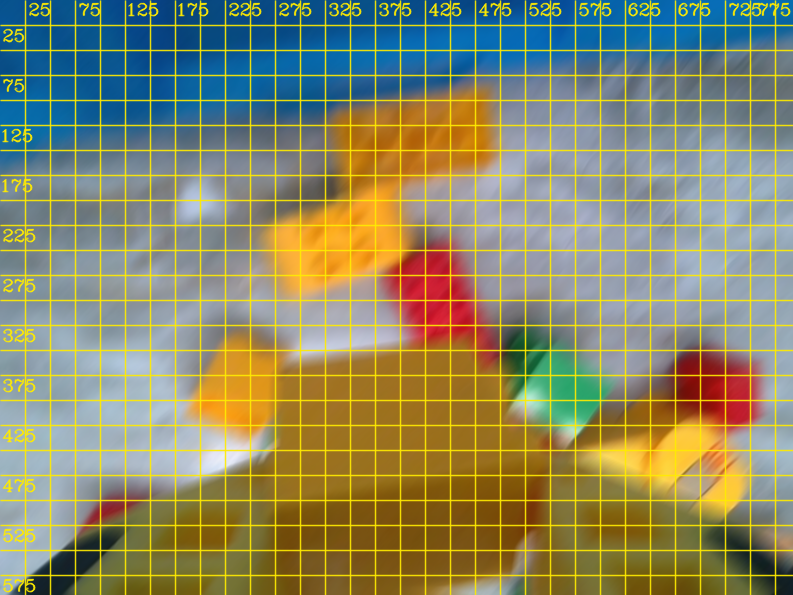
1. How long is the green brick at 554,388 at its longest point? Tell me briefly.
Probably 49 mm.
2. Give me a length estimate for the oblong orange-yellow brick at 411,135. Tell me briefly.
Looks like 64 mm.
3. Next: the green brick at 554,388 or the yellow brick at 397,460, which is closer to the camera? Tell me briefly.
The yellow brick, I think.
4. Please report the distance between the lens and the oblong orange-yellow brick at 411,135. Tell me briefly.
Approximately 193 mm.
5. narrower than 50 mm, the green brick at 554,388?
yes
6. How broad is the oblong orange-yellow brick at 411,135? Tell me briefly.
The oblong orange-yellow brick at 411,135: about 32 mm.
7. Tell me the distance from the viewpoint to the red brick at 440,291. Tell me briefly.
211 mm or so.
